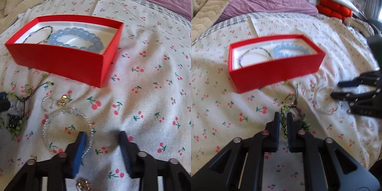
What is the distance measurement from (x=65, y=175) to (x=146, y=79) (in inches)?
5.95

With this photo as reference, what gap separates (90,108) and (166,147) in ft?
0.355

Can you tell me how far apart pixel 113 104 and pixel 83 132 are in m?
0.047

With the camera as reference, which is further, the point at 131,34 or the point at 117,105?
the point at 131,34

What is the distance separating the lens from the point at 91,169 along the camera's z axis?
9.6cm

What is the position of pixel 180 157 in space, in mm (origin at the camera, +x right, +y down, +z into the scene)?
(112, 79, 91)

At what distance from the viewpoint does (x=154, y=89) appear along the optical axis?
13.2cm

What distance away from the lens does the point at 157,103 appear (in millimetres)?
122

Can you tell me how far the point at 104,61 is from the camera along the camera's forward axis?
0.103 m

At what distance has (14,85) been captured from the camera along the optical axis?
0.481 ft

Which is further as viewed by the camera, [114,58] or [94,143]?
[114,58]

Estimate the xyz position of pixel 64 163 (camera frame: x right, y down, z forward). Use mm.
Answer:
(-24, 50, 66)

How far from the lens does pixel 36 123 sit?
12.2 cm

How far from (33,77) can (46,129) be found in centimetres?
8.7

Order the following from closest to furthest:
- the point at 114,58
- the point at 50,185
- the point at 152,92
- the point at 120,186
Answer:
1. the point at 50,185
2. the point at 120,186
3. the point at 152,92
4. the point at 114,58

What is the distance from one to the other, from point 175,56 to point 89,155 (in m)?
0.224

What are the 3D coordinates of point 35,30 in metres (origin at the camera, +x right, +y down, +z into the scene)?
(-0.118, -0.130, 0.158)

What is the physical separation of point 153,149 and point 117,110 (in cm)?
6.6

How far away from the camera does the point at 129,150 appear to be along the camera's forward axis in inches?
3.07

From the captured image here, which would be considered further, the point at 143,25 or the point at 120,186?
the point at 143,25

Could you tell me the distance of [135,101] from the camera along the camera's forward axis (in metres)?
0.125

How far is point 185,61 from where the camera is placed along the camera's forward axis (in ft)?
0.509

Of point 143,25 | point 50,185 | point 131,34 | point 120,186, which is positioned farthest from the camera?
point 143,25
